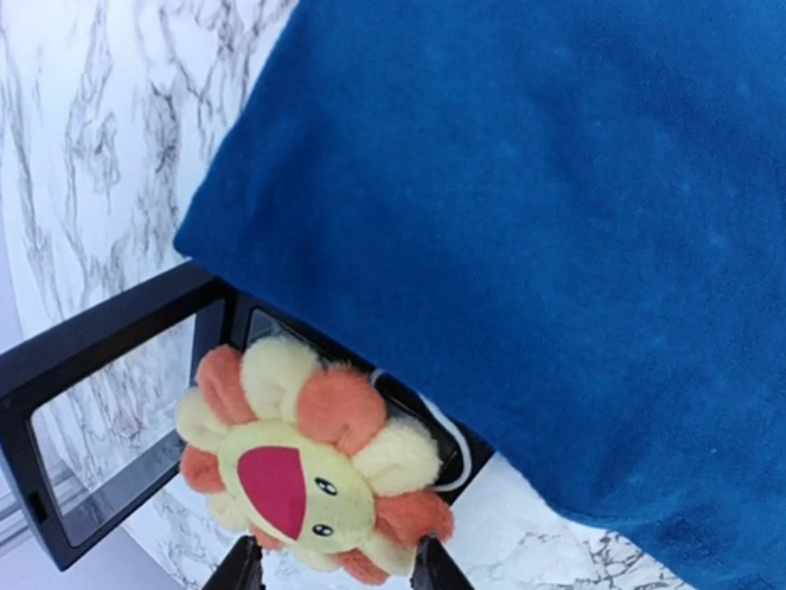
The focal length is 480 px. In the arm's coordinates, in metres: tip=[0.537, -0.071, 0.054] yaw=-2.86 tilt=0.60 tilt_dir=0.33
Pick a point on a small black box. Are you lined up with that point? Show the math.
Small black box: pixel (91, 343)
Spot straight below the gripper: (345, 550)
Error right in the picture ≈ -0.044 m
Error up in the picture ≈ 0.048 m
Picture right, in the arm's axes = (cos(yaw), sin(yaw)) = (cos(-2.86), sin(-2.86)) = (-0.961, -0.278)
Picture up, in the arm's axes = (-sin(yaw), cos(yaw)) = (0.278, -0.961)
Move = error right · picture right + error up · picture up = -0.044 · (-0.961, -0.278) + 0.048 · (0.278, -0.961) = (0.056, -0.034) m
Goal = tip + move = (0.537, -0.071) + (0.056, -0.034) = (0.593, -0.105) m
Length of the move = √(0.056² + (-0.034)²) = 0.066 m
Lined up (within 0.02 m)? 0.066 ≥ 0.02, so no
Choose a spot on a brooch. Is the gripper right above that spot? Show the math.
Brooch: pixel (306, 461)
Spot straight below the gripper: (345, 550)
Error right in the picture ≈ -0.010 m
Error up in the picture ≈ 0.023 m
Picture right, in the arm's axes = (cos(yaw), sin(yaw)) = (cos(-2.86), sin(-2.86)) = (-0.961, -0.278)
Picture up, in the arm's axes = (-sin(yaw), cos(yaw)) = (0.278, -0.961)
Move = error right · picture right + error up · picture up = -0.010 · (-0.961, -0.278) + 0.023 · (0.278, -0.961) = (0.016, -0.019) m
Goal = tip + move = (0.537, -0.071) + (0.016, -0.019) = (0.553, -0.090) m
Length of the move = √(0.016² + (-0.019)²) = 0.025 m
Lined up (within 0.02 m)? 0.025 ≥ 0.02, so no
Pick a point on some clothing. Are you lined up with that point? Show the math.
Clothing: pixel (522, 196)
Spot straight below the gripper: (345, 550)
Error right in the picture ≈ 0.017 m
Error up in the picture ≈ 0.074 m
Picture right, in the arm's axes = (cos(yaw), sin(yaw)) = (cos(-2.86), sin(-2.86)) = (-0.961, -0.278)
Picture up, in the arm's axes = (-sin(yaw), cos(yaw)) = (0.278, -0.961)
Move = error right · picture right + error up · picture up = 0.017 · (-0.961, -0.278) + 0.074 · (0.278, -0.961) = (0.004, -0.076) m
Goal = tip + move = (0.537, -0.071) + (0.004, -0.076) = (0.541, -0.147) m
Length of the move = √(0.004² + (-0.076)²) = 0.076 m
Lined up (within 0.02 m)? 0.076 ≥ 0.02, so no
